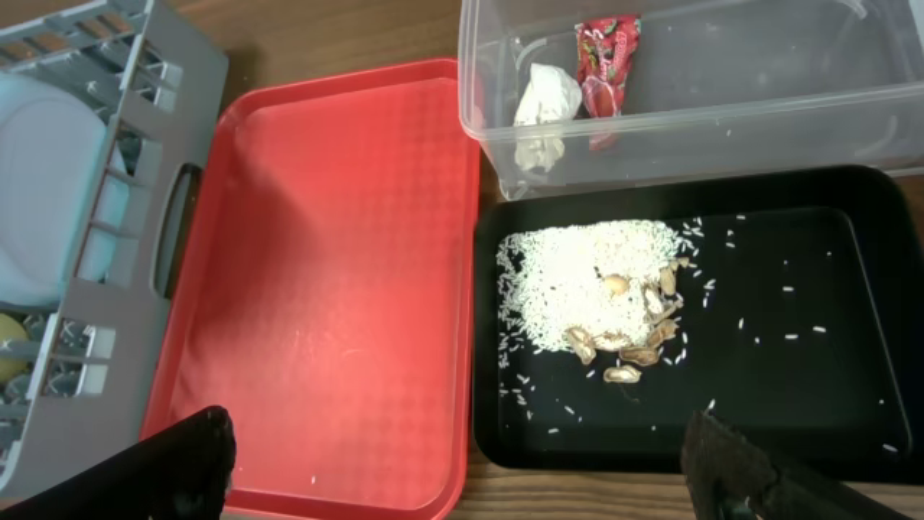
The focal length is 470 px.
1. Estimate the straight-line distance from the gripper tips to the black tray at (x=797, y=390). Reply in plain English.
Straight-line range from the fingertips to the black tray at (x=797, y=390): 301 mm.
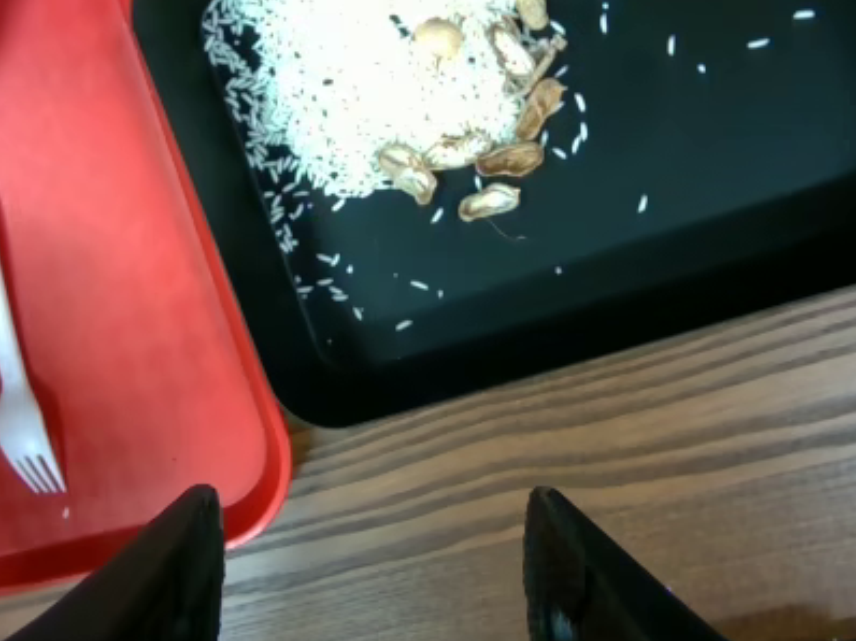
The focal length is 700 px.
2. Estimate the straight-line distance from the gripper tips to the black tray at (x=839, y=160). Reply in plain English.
Straight-line range from the fingertips to the black tray at (x=839, y=160): 245 mm.
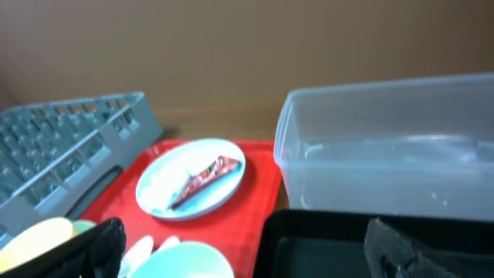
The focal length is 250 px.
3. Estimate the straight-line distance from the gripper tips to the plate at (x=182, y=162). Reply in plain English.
Straight-line range from the fingertips to the plate at (x=182, y=162): 396 mm.
